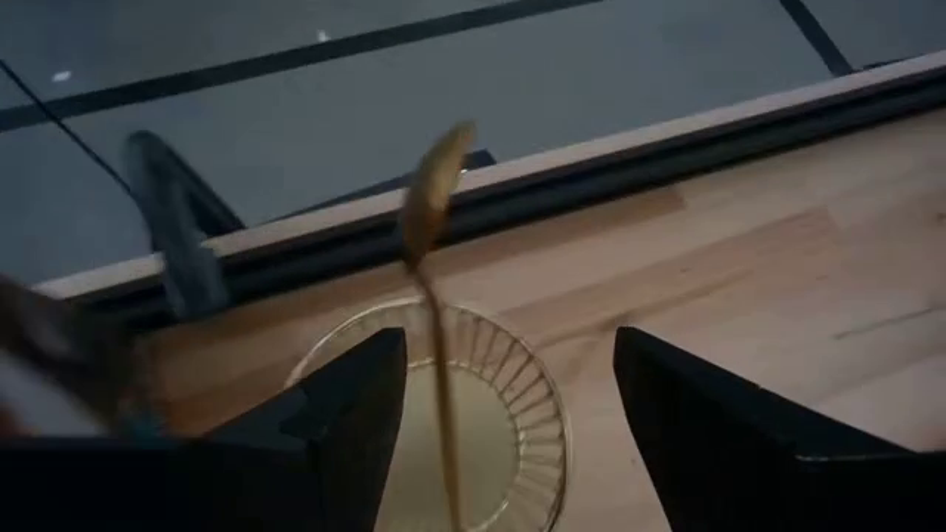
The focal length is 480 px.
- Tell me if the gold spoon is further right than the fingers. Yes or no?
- no
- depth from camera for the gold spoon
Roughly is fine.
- 4 inches
